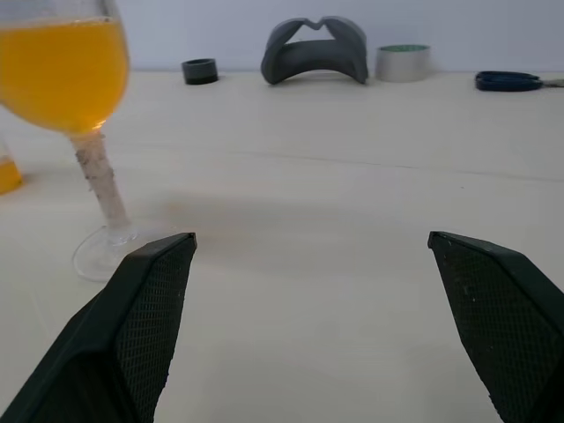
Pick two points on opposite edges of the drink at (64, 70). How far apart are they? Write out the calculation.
True size ≈ 5.0 cm
Edges: (64, 22), (64, 132)
Size in pixels = 132 - 22 = 110 px
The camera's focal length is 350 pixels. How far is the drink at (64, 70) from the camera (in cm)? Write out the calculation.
Distance from the camera = focal length * true size / size in pixels = 350 * 5.0 / 110 = 15.9 cm
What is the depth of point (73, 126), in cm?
17.2
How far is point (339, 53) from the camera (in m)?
0.52
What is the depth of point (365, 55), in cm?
50.5
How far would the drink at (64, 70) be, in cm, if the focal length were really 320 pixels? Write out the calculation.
Distance from the camera = focal length * true size / size in pixels = 320 * 5.0 / 110 = 14.5 cm
